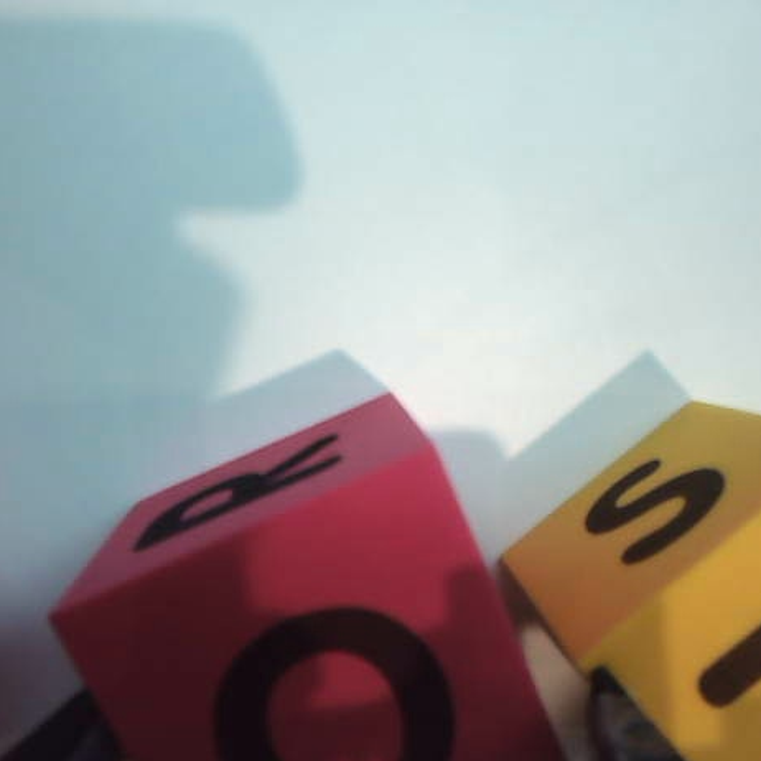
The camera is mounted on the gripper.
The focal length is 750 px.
in-plane offset from the gripper axis to the red block seen at 290,621: 1 centimeter to the left; 1 centimeter up
the red block seen at 290,621 depth value: 9 centimeters
